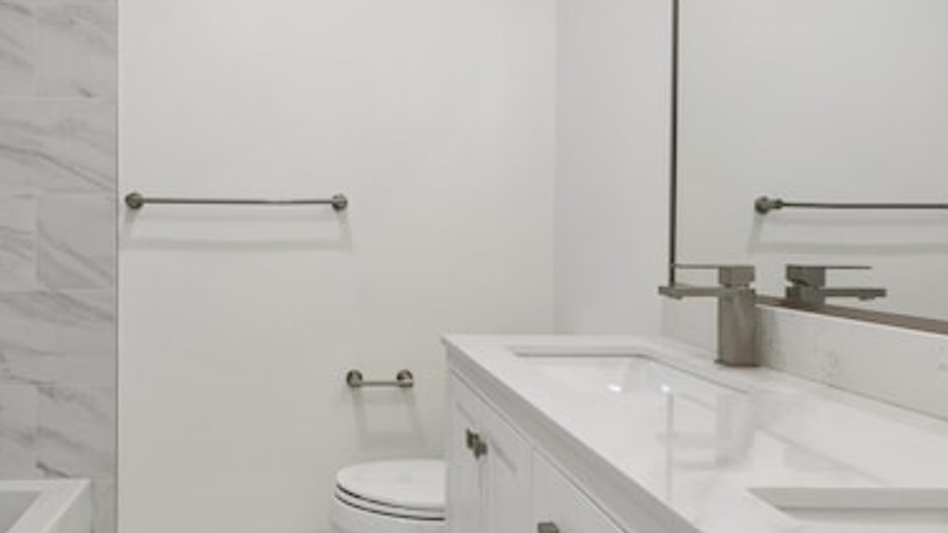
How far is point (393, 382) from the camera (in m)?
2.566
